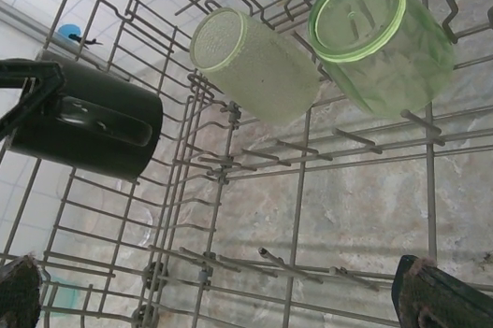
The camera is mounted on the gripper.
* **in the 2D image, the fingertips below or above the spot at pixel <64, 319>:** above
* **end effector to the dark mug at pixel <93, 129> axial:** 6.1 inches
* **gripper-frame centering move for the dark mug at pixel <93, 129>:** left by 3.2 inches, then down by 1.0 inches
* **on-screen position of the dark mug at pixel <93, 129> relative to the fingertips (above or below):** above
